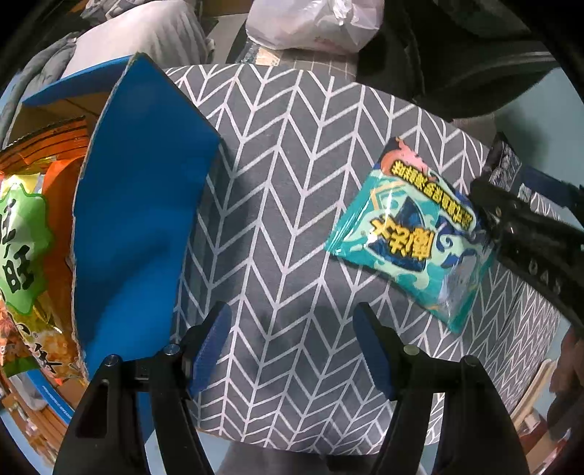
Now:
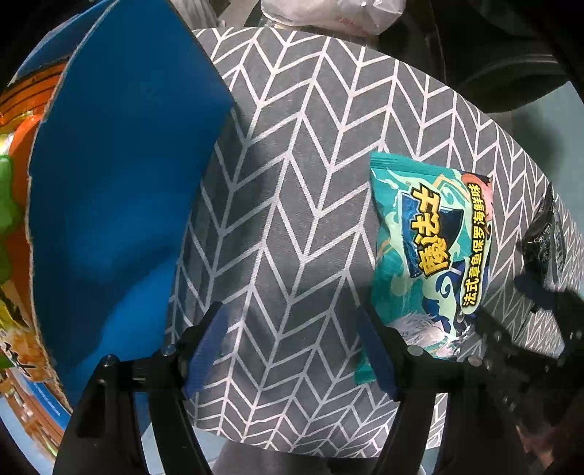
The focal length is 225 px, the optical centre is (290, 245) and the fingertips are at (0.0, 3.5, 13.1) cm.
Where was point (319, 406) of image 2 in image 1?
[310, 402]
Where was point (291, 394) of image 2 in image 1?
[283, 391]
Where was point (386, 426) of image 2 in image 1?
[376, 422]
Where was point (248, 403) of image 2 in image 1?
[246, 401]
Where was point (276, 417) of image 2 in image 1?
[271, 414]
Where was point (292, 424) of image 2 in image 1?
[287, 420]
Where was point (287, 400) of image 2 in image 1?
[280, 397]
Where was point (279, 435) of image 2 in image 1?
[276, 432]
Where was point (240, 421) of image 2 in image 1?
[239, 419]
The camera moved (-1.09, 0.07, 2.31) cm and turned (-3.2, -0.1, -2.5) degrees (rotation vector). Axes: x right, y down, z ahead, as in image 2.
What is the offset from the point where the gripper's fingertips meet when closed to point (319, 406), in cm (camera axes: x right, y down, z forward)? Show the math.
In image 1: (310, 402)
Lens distortion: significant, but it mostly cancels in the depth
Corrected for the turn = (310, 402) rotated by (3.2, 0.1, 2.5) degrees = (303, 385)
Shift in y = 385 − 406 = -21 px
Pixels from centre = 385 − 245 = 140 px
Depth = (focal length × move down − pixels from centre × move ahead) / shift = (225 × 0.07 − 140 × 2.31) / (-21) = (15.75 − 323.4) / (-21) = -307.65 / (-21) = 14.6 cm
Right of the camera ≈ 2.3 cm
Down from the camera ≈ 13.0 cm
Offset = (right, down, depth) − fingertips = (2.3, 13.0, 14.6) − (0.0, 3.5, 13.1) = (2.3, 9.5, 1.5) cm
Would the fingertips close on that exact spot? no
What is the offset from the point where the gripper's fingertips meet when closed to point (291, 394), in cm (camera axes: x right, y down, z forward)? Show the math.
In image 1: (283, 391)
Lens distortion: significant, but it mostly cancels in the depth
Corrected for the turn = (283, 391) rotated by (3.2, 0.1, 2.5) degrees = (278, 373)
Shift in y = 373 − 394 = -21 px
Pixels from centre = 373 − 245 = 128 px
Depth = (focal length × move down − pixels from centre × move ahead) / shift = (225 × 0.07 − 128 × 2.31) / (-21) = (15.75 − 295.68) / (-21) = -279.93 / (-21) = 13.3 cm
Right of the camera ≈ 0.1 cm
Down from the camera ≈ 10.5 cm
Offset = (right, down, depth) − fingertips = (0.1, 10.5, 13.3) − (0.0, 3.5, 13.1) = (0.1, 7.0, 0.2) cm
Would the fingertips close on that exact spot? no
